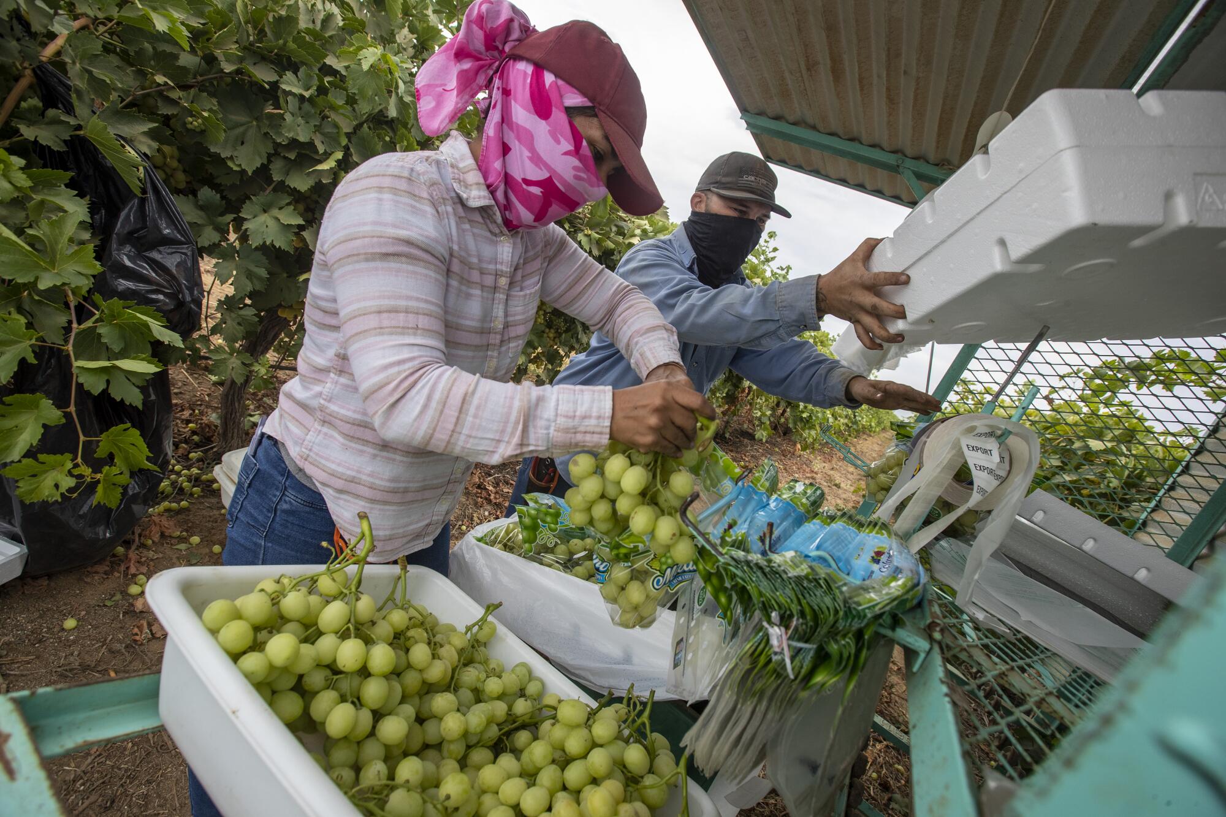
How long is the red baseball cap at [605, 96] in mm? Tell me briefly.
Estimated 254 millimeters.
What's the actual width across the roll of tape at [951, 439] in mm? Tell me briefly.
Roughly 124 millimeters.
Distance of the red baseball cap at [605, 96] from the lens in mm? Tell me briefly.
About 865 millimeters.
